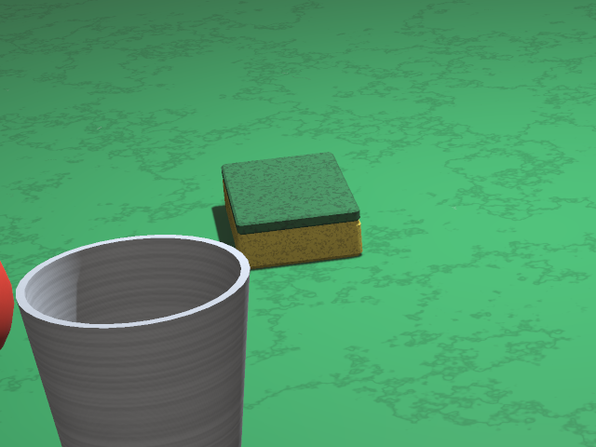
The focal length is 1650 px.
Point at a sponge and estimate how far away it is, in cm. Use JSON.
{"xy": [291, 209], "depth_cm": 78.7}
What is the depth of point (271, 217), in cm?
78.0
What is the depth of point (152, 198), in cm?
89.0
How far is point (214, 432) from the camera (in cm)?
55.2
